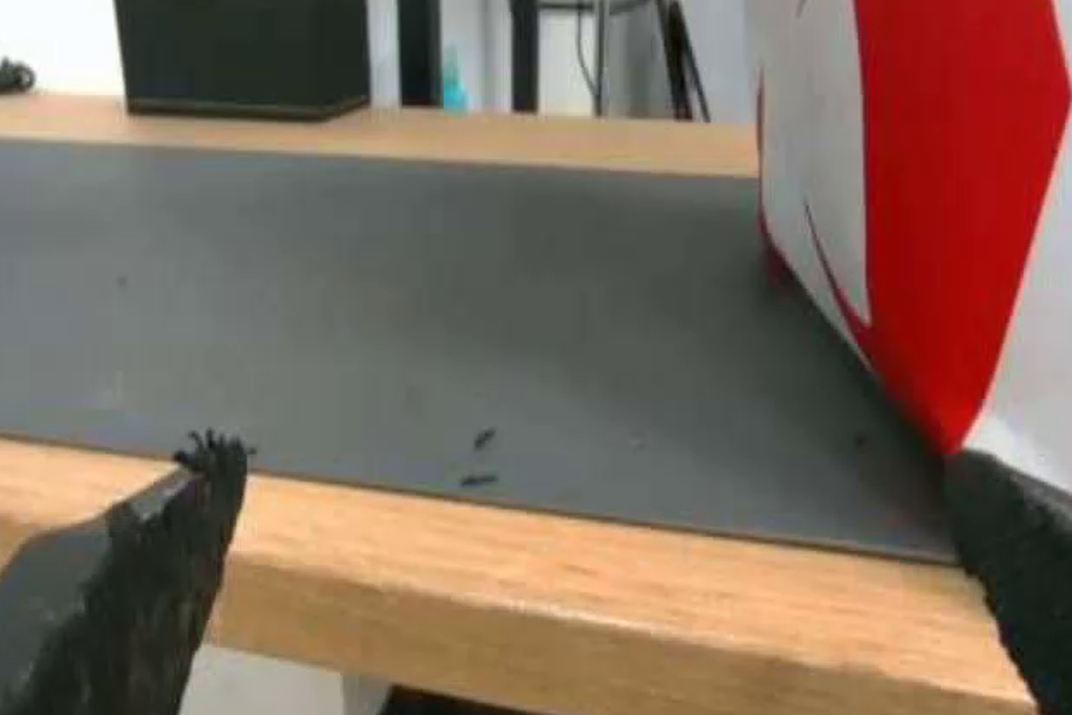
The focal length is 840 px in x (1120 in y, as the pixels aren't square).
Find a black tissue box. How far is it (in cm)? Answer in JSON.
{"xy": [213, 42], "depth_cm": 75.3}
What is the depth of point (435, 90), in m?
1.040
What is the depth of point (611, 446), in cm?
27.0
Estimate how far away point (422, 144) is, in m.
0.694
